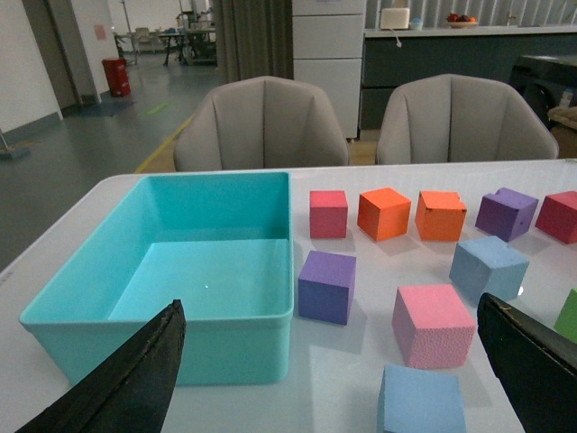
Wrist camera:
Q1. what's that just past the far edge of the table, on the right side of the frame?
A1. It's an upholstered chair.

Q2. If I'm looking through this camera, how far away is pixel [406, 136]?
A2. approximately 102.5 cm

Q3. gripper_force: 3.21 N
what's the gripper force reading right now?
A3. The gripper force reads 3.21 N.

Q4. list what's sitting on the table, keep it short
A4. an open plastic bin, several coloured blocks

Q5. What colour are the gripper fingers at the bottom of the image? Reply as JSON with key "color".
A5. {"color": "black"}

